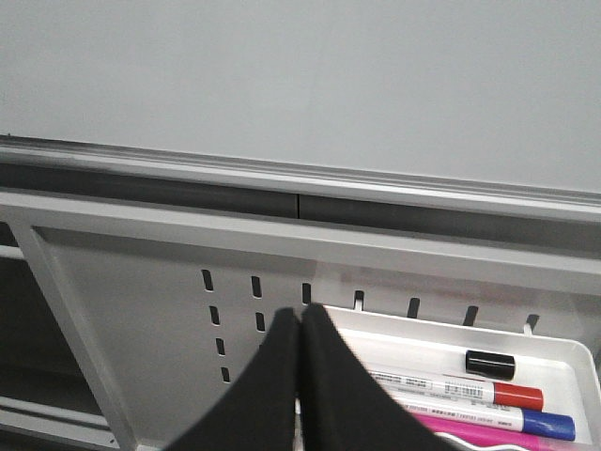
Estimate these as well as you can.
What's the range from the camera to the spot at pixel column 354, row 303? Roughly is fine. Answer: 35cm
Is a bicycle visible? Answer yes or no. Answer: no
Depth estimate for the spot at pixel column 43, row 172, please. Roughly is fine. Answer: 32cm
